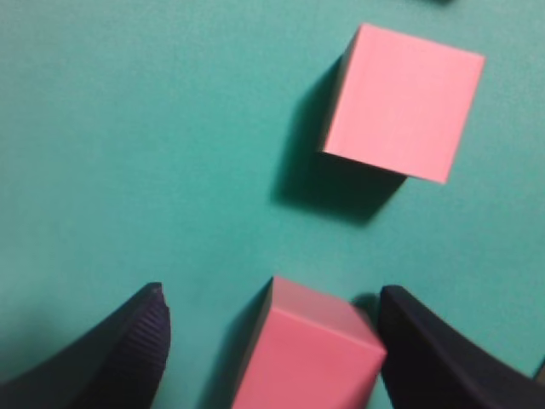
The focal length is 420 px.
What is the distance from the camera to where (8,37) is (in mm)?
122

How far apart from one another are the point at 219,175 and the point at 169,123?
0.84 inches

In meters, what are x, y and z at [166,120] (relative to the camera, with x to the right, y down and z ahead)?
(-0.032, -0.021, 0.126)

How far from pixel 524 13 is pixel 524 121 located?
0.102 feet

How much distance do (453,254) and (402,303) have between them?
0.040 m

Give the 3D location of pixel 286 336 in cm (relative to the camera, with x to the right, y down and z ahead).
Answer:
(0.3, 3.7, 10.6)

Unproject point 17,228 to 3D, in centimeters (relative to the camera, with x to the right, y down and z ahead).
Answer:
(-7.8, 1.2, 12.8)

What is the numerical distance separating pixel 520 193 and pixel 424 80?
0.057 metres

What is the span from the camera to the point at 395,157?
0.332 feet

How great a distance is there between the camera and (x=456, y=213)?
130mm

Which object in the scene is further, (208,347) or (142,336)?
(208,347)

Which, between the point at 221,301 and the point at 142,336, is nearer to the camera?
the point at 142,336

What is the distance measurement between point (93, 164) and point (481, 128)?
11.7cm

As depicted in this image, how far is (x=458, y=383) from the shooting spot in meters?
0.072

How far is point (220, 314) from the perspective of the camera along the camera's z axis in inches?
5.23

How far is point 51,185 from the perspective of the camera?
0.417ft

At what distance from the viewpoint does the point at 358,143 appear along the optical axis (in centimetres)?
10.2

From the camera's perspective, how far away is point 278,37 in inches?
4.86

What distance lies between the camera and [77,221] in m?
0.128

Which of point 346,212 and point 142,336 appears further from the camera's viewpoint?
point 346,212

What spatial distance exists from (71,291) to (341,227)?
0.283 ft
